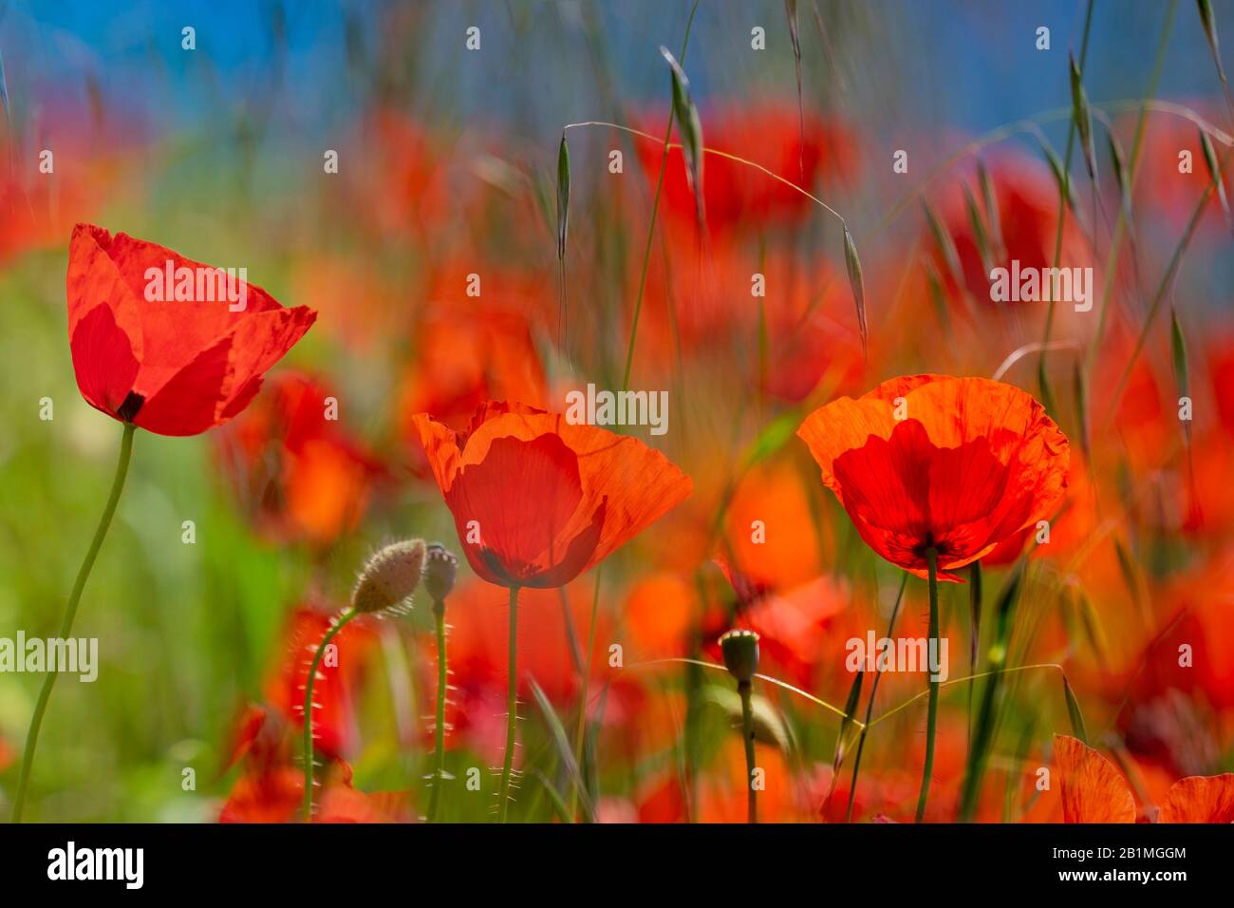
Prompt: distance from camera to the grass blade near (x=563, y=747), in inches?
Response: roughly 16.1 in

Prompt: From the image, estimate how long the poppy seed pod near (x=390, y=577) really is. (Unit: inches)
Response: roughly 0.9 in

Prompt: Would you mind estimating how wide the poppy stem near (x=72, y=612) is, in inches?
Response: roughly 0.1 in

Prompt: Estimate the poppy seed pod near (x=390, y=577)'s real width, not how big it looks in the image. (Unit: inches)
Response: roughly 0.5 in

